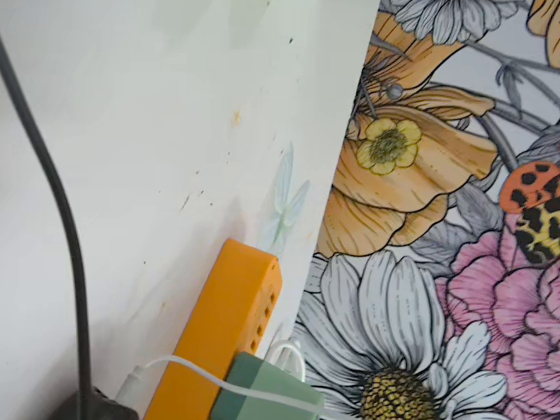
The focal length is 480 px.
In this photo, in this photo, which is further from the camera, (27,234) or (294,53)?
(294,53)

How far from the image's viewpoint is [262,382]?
262 millimetres

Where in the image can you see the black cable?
[42, 157]

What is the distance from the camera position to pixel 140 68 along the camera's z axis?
0.556ft

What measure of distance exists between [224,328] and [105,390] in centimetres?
8.6

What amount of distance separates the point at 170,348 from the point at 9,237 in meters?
0.154

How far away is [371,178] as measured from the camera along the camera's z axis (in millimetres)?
605

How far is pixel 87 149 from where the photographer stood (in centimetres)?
15.1

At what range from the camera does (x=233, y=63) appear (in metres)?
0.243

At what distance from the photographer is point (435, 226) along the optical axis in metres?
0.594

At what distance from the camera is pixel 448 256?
0.594m

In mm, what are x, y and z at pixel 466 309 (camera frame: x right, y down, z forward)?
(180, 98, 594)

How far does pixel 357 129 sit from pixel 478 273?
0.186m

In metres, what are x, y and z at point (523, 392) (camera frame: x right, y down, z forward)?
(0.228, 0.174, 0.590)

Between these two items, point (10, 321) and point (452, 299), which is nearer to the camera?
point (10, 321)

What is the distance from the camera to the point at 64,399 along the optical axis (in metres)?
0.174

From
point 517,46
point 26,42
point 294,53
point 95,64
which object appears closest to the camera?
point 26,42

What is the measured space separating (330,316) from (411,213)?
146mm
